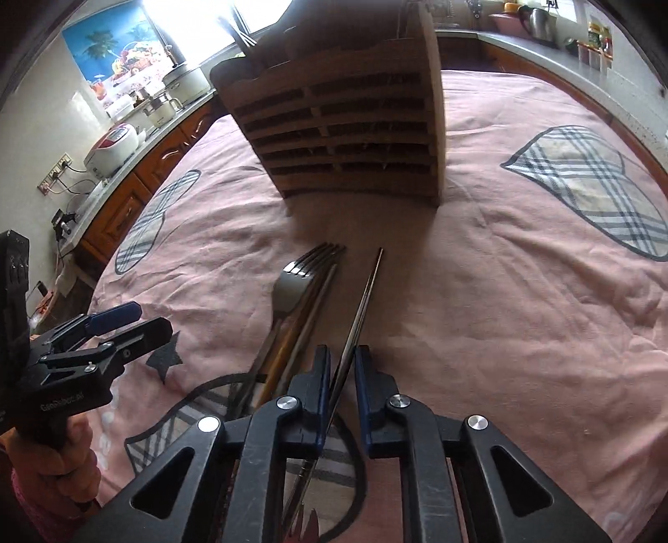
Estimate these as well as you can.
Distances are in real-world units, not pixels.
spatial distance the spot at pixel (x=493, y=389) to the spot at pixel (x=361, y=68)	17cm
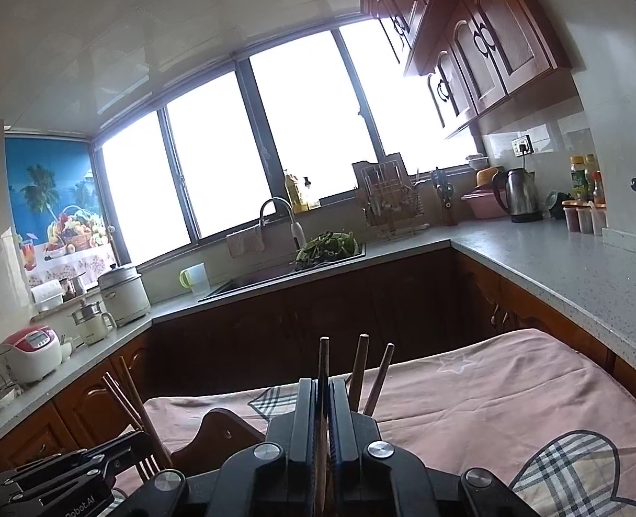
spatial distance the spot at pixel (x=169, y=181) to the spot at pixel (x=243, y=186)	58cm
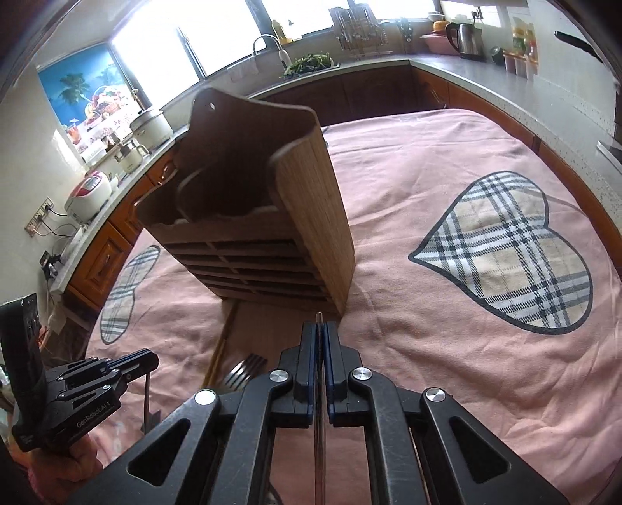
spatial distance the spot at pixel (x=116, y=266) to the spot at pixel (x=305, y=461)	117cm
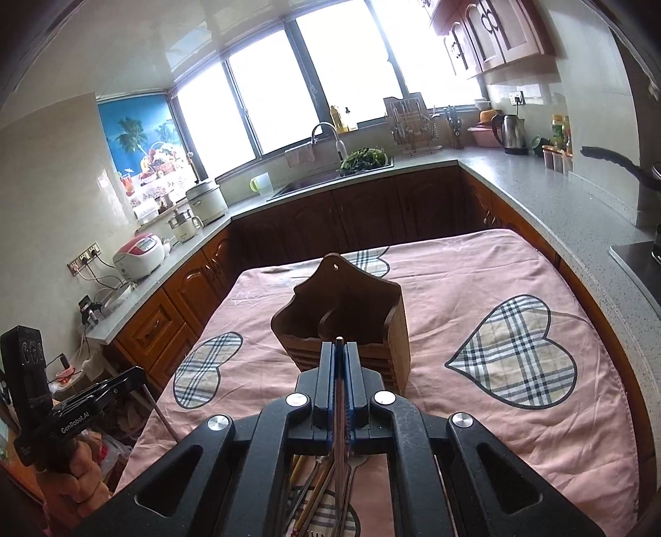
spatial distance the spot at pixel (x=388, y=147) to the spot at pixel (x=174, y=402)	182cm
